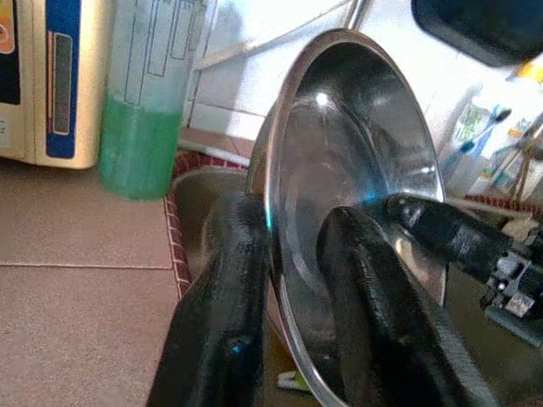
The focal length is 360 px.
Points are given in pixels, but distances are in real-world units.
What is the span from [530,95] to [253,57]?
0.446 meters

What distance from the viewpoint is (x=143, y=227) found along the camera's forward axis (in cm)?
28.2

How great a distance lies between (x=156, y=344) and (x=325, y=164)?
0.460 feet

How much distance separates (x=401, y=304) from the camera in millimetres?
63

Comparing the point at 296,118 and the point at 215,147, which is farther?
the point at 215,147

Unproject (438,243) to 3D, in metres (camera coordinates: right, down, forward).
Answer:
(0.099, 0.024, 0.212)

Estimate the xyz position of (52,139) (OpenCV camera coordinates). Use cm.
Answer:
(-16.0, -4.7, 25.9)

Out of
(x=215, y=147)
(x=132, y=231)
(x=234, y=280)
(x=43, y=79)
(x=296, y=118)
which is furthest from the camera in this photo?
(x=215, y=147)

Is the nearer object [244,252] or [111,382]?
[244,252]

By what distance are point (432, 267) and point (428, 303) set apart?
18.0 cm

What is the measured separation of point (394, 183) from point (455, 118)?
0.504m

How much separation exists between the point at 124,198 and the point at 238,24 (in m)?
0.263

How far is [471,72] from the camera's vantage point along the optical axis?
600 mm

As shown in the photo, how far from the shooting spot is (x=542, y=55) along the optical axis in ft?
1.923

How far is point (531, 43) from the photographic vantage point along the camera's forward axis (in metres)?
0.540

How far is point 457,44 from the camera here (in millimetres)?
550

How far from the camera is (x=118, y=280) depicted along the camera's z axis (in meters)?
0.231

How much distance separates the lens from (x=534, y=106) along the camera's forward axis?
0.577 metres

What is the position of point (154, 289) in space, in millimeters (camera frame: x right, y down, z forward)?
(-77, 57, 236)

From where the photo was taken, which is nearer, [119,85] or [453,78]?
[119,85]

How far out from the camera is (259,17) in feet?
1.424

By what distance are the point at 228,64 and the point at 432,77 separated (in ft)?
1.120

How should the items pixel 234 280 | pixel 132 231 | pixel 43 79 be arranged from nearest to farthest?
pixel 234 280 < pixel 43 79 < pixel 132 231
